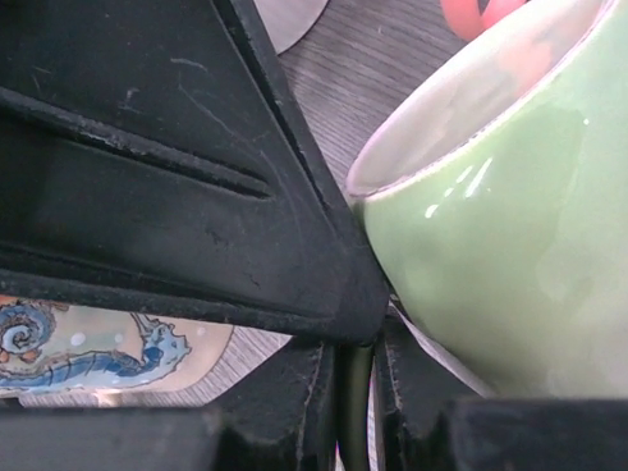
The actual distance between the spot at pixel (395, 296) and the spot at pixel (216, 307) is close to 0.036 meters.
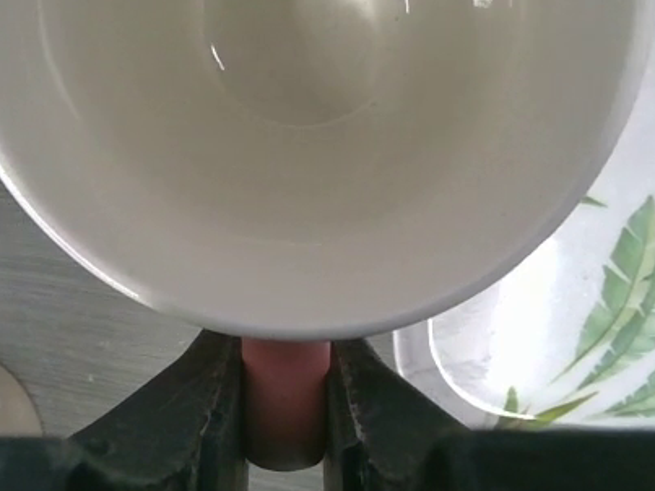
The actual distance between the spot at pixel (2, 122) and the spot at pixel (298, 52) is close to 0.053 meters.
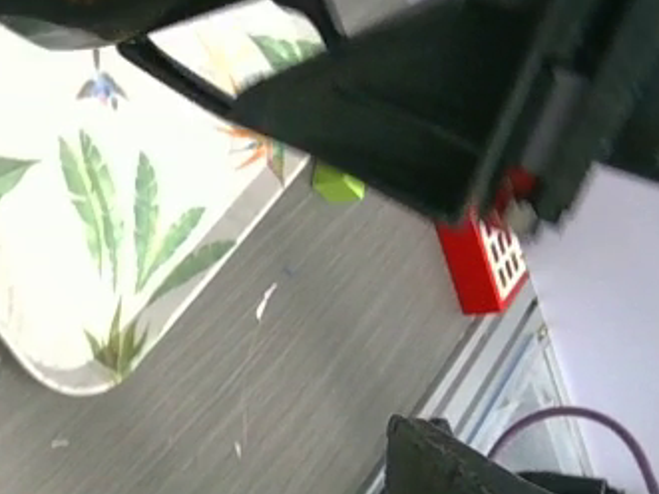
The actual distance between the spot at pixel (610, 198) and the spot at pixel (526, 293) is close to 0.115 meters.
